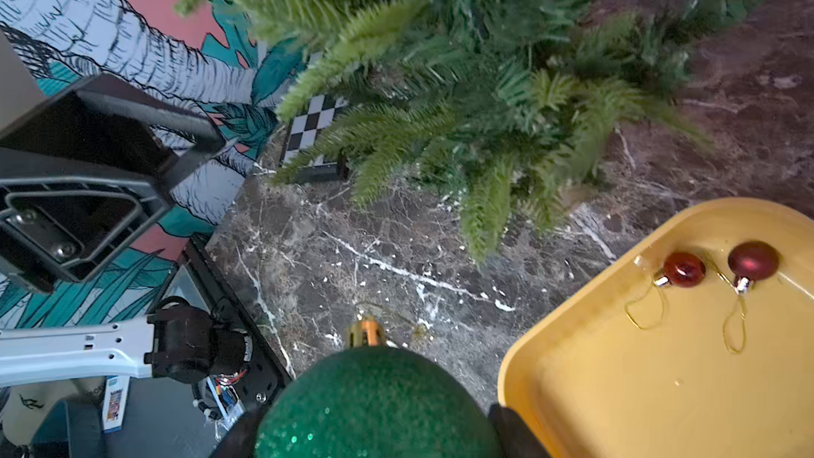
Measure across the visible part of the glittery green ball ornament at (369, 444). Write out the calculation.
Actual span: about 4.7 cm
Endpoints: (256, 445), (498, 443)
Span in pixels = sqrt((498 - 256)^2 + (445 - 443)^2) = 242 px
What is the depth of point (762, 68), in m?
0.337
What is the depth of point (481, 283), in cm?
42.1
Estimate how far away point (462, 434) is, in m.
0.069
